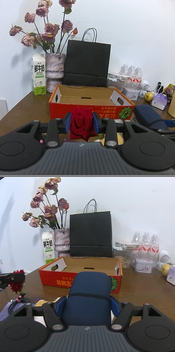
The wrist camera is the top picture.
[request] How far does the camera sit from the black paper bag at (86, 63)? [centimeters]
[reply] Maybe 56.2 centimeters.
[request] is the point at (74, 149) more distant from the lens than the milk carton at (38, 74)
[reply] No
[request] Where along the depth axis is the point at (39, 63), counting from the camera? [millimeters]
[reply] Estimated at 490 millimeters.
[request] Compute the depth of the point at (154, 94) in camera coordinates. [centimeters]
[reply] 58.9 centimeters.
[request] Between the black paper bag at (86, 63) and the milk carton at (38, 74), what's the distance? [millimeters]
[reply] Just about 277 millimeters.
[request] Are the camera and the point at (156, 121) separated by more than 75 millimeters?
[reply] Yes
